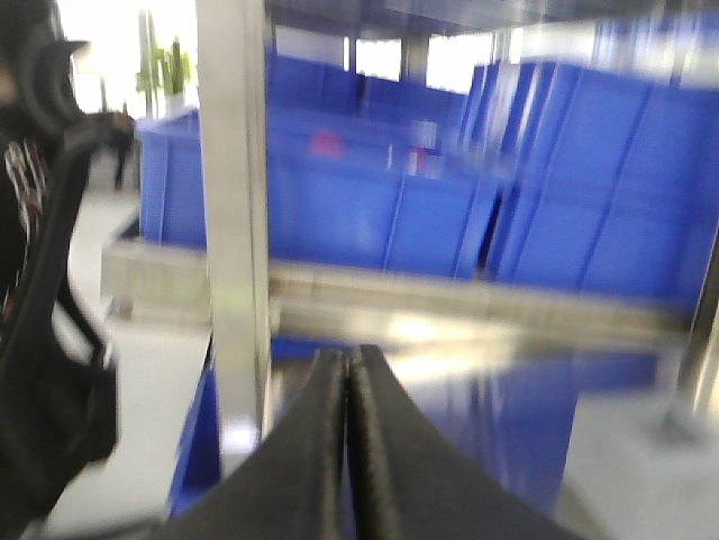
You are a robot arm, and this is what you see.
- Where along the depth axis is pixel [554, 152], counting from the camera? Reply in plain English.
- Roughly 718 mm.
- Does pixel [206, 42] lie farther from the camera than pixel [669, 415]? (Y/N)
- Y
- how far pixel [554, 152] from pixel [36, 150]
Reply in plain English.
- My estimate is 755 mm.
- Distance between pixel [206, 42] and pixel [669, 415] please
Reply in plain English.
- The distance is about 523 mm.
